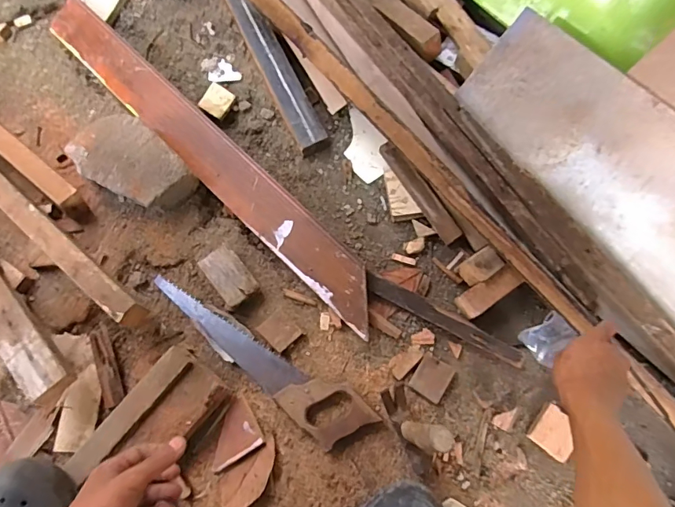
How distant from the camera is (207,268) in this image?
73.3cm

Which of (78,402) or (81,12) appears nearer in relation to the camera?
(78,402)

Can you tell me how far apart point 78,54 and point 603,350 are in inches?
41.48

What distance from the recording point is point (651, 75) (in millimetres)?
640

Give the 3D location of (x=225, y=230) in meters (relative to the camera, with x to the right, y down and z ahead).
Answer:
(-0.198, -0.040, 0.801)

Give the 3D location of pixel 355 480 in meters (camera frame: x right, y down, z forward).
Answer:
(0.027, 0.339, 0.678)

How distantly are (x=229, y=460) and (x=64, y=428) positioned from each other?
27.3cm

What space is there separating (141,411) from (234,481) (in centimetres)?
17.1

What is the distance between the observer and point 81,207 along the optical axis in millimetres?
801

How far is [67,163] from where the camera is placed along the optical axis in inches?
32.96

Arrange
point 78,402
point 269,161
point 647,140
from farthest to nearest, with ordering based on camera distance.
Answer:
point 269,161 → point 78,402 → point 647,140

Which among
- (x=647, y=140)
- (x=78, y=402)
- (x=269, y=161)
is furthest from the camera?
(x=269, y=161)

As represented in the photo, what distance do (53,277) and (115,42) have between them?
1.533 feet

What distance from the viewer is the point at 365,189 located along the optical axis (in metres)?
0.813

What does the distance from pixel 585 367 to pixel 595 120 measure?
0.384 m

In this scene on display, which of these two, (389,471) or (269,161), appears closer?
(389,471)

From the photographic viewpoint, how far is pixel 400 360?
0.722 metres

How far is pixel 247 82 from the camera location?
89.6cm

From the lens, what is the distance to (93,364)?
2.418ft

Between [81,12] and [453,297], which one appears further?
[81,12]

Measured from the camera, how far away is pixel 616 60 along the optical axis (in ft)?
2.406

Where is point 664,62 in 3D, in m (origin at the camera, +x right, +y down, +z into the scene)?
(0.451, -0.263, 0.623)

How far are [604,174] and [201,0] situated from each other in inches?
33.61
